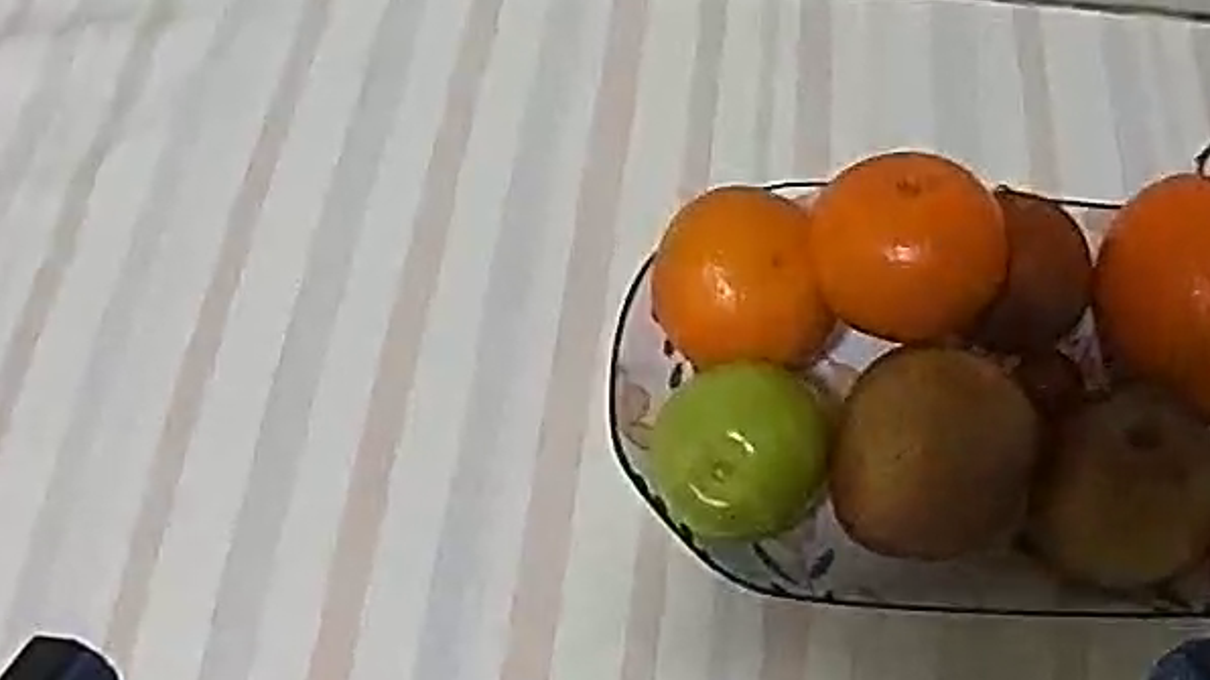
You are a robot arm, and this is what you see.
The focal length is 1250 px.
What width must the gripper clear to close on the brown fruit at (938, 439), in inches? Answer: Around 2.4 in
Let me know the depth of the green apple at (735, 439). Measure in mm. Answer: Around 352 mm
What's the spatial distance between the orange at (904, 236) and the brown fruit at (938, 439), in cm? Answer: Around 6.0 cm
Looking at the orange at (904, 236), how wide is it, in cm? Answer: Around 6.0 cm
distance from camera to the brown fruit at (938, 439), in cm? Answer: Around 34.4 cm
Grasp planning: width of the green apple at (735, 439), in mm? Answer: Around 53 mm
